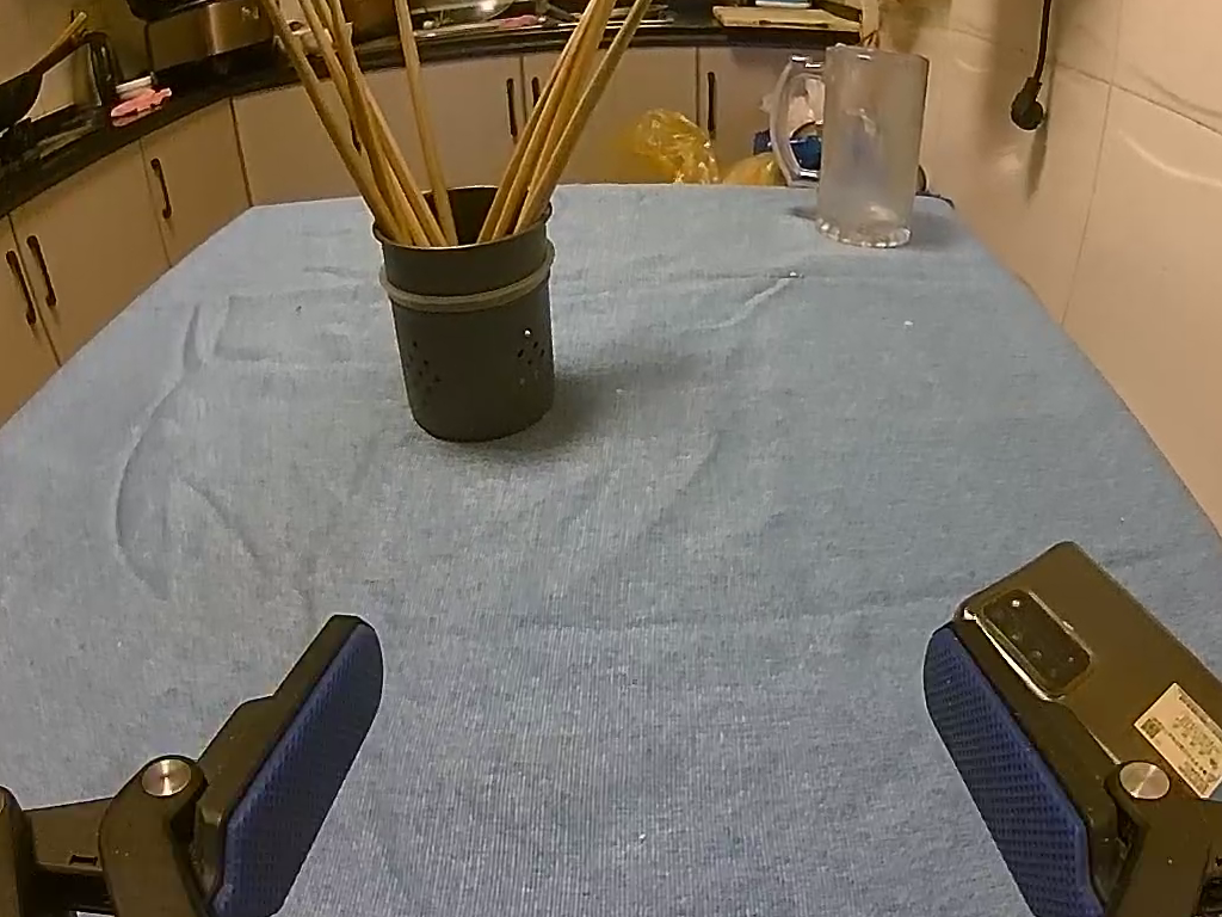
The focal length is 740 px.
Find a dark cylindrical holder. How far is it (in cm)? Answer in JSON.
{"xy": [470, 309], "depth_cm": 30.1}
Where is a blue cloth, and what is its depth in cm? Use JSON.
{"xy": [655, 865], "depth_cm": 18.1}
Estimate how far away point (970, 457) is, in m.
0.331
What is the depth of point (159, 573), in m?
0.265
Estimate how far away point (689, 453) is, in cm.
33.6
